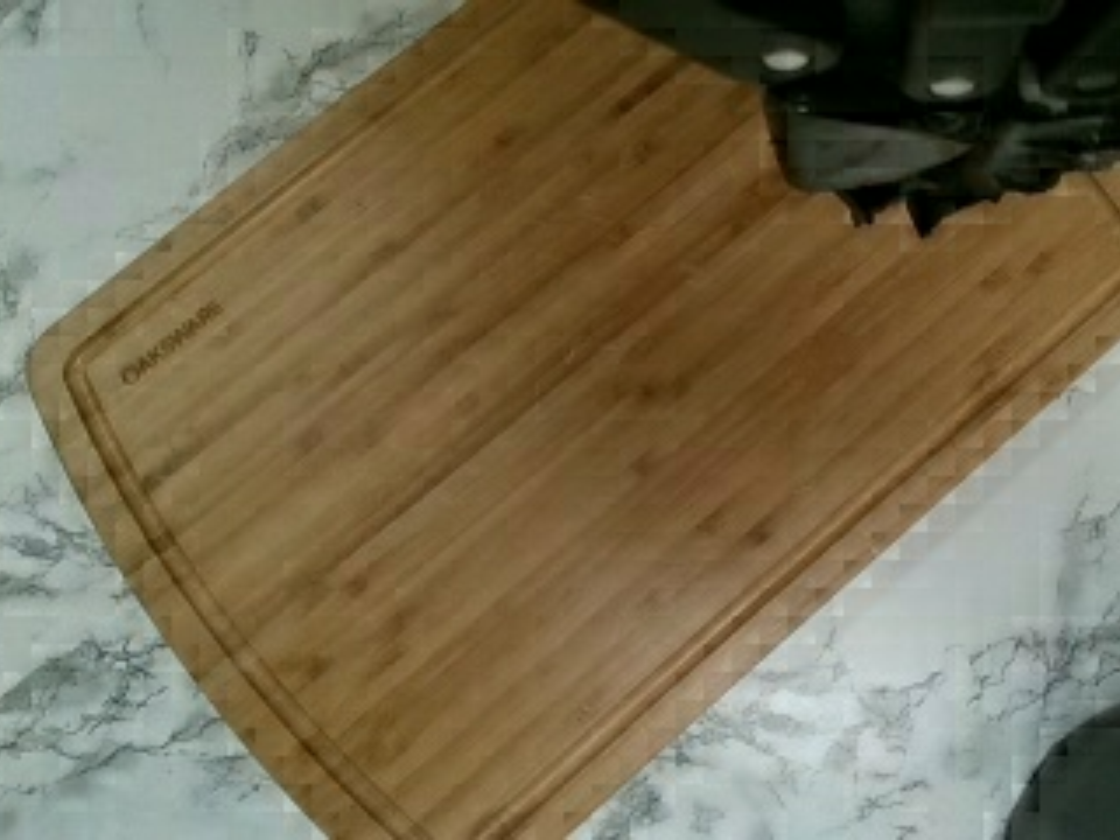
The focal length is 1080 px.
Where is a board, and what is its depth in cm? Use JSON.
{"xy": [526, 456], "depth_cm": 43.4}
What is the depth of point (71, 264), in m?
0.460
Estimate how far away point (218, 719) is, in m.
0.421
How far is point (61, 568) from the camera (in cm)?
43.3
